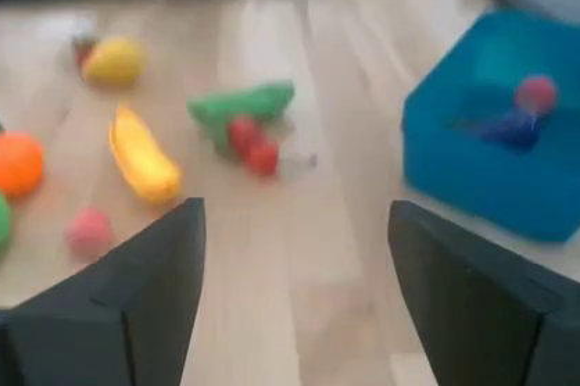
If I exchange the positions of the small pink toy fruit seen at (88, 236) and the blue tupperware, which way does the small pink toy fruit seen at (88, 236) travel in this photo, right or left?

right

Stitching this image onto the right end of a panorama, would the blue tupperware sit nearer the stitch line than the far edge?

no

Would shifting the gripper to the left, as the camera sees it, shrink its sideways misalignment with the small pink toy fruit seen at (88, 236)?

yes

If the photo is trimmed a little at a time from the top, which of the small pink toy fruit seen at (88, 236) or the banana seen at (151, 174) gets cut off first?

the banana

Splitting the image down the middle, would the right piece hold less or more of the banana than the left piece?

less

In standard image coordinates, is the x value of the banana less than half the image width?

yes

